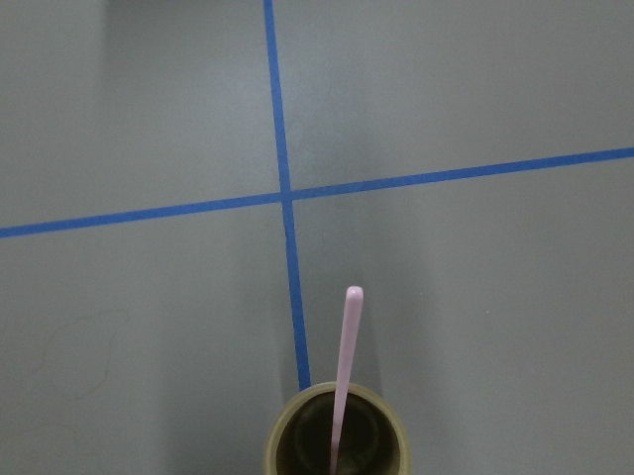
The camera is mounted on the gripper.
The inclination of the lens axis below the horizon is 73 degrees.
